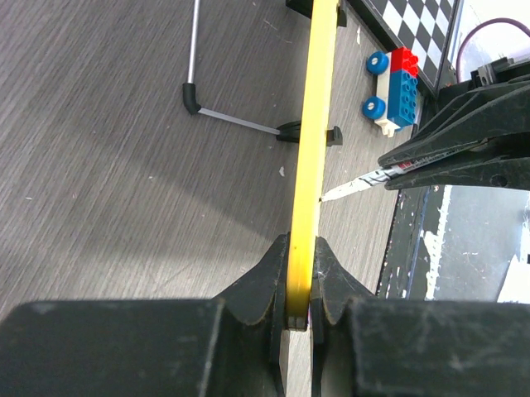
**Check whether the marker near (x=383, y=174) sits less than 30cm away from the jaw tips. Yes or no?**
Yes.

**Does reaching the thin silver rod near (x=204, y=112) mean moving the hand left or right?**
left

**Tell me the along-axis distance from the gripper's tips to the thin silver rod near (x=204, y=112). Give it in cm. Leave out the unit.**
18

